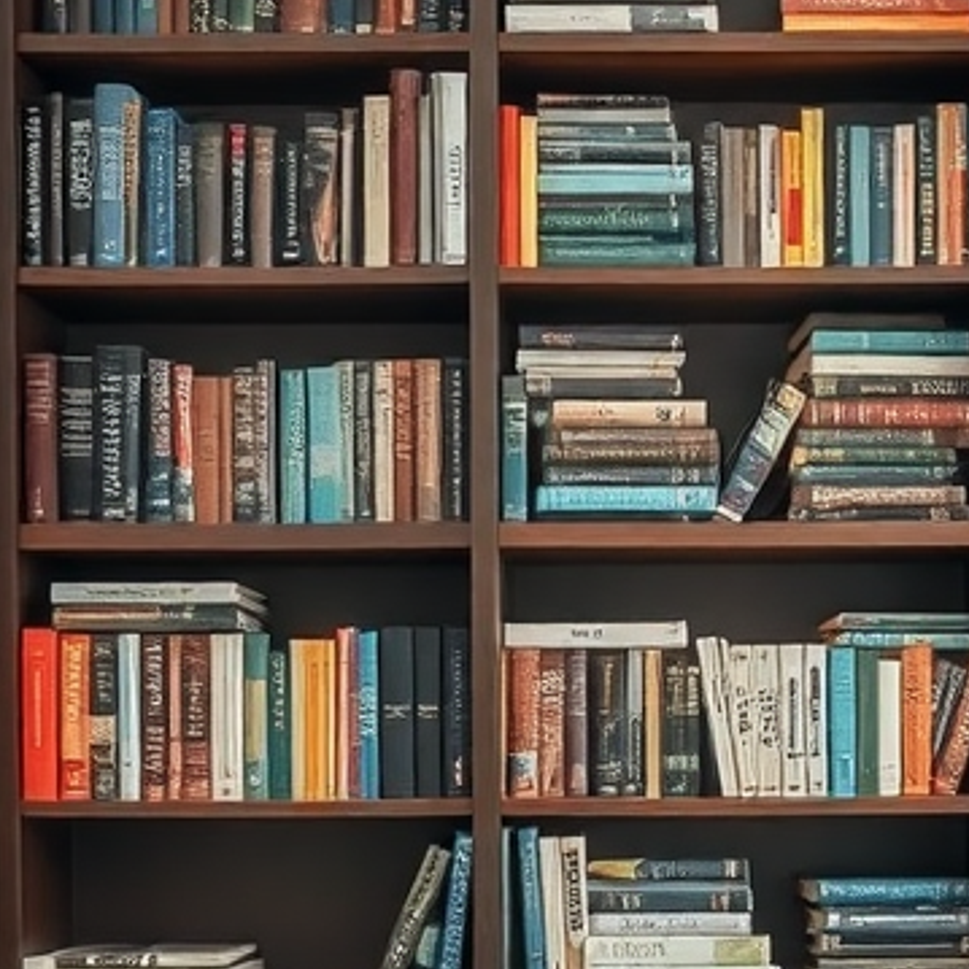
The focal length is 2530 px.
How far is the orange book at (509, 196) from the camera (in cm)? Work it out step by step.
Edges: (510, 104), (509, 267)
Real size ≈ 22.3 cm
Size in the image = √((510 - 509)² + (267 - 104)²) = 163 px
Depth = focal length × real size / size in the image = 2530 × 22.3 / 163 = 346.1 cm
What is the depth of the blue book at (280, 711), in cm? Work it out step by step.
Edges: (279, 645), (278, 800)
Real size ≈ 21.5 cm
Size in the image = √((279 - 278)² + (800 - 645)²) = 155 px
Depth = focal length × real size / size in the image = 2530 × 21.5 / 155 = 350.9 cm
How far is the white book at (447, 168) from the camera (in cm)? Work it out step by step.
Edges: (448, 72), (451, 265)
Real size ≈ 26.4 cm
Size in the image = √((451 - 448)² + (265 - 72)²) = 193 px
Depth = focal length × real size / size in the image = 2530 × 26.4 / 193 = 346.1 cm
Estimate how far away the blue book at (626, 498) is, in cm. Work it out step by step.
Edges: (532, 501), (717, 500)
Real size ≈ 25.4 cm
Size in the image = √((717 - 532)² + (501 - 500)²) = 185 px
Depth = focal length × real size / size in the image = 2530 × 25.4 / 185 = 347.4 cm
